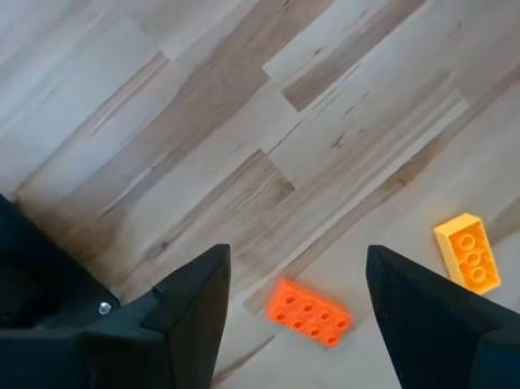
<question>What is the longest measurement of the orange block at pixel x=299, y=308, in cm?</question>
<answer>6.8 cm</answer>
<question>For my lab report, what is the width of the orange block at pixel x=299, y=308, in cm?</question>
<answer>3.4 cm</answer>
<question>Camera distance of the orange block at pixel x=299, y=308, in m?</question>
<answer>0.284 m</answer>
